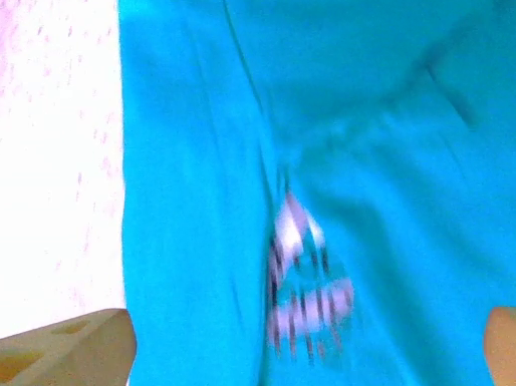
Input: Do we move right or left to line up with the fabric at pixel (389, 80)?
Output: right
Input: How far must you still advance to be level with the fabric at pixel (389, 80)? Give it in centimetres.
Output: 10.0 cm
